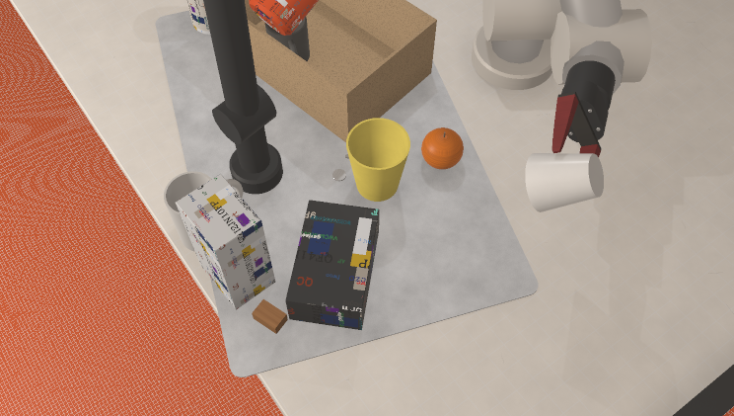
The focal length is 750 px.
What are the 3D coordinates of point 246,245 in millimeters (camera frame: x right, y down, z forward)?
(-149, 46, 922)

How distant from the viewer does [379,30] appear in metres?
1.266

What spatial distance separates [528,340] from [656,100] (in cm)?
48.2

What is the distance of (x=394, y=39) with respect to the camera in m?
1.252

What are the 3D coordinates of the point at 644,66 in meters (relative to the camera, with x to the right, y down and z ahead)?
(0.395, -0.201, 1.077)

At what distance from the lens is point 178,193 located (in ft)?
3.417

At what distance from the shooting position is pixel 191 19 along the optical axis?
4.211ft

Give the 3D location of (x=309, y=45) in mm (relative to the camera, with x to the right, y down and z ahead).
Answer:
(-98, -276, 1279)

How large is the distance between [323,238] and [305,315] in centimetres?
10.5

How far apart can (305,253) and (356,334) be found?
12.8 cm

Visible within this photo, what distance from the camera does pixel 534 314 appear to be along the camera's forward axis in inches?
40.37

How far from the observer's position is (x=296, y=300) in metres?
0.966

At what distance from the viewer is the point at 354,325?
100.0 centimetres

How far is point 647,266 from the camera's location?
3.491 feet

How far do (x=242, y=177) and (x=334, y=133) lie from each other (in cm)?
17.2

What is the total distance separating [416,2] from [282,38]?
0.287 metres

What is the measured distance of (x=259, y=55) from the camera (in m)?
1.190
